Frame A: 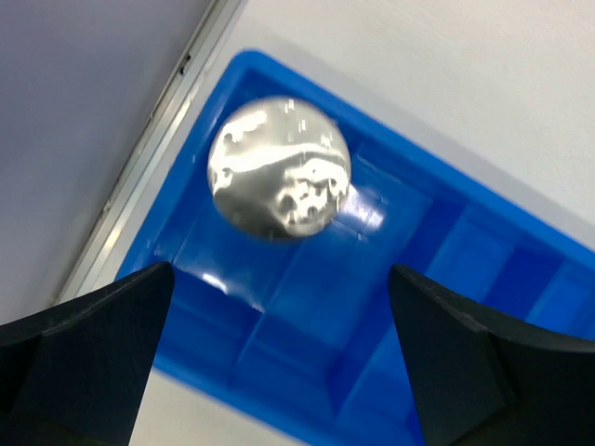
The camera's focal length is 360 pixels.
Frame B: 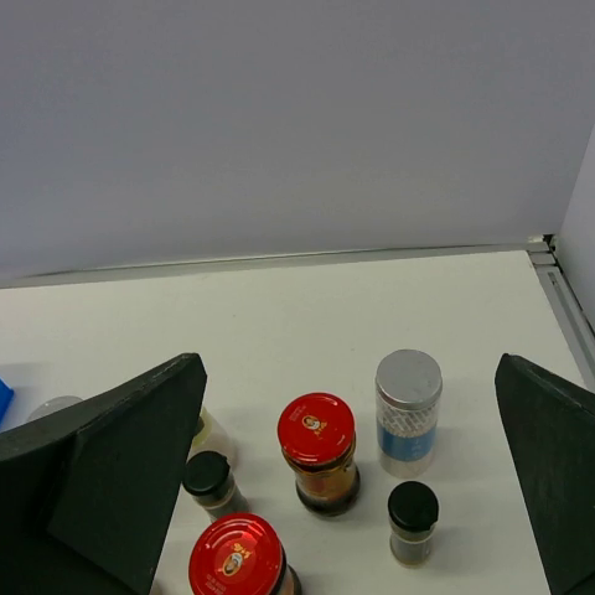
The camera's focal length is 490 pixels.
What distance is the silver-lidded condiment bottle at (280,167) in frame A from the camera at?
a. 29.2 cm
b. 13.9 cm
b
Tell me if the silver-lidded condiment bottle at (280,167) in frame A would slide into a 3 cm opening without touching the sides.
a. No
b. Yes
a
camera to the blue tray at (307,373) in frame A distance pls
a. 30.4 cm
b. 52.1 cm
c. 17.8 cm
a
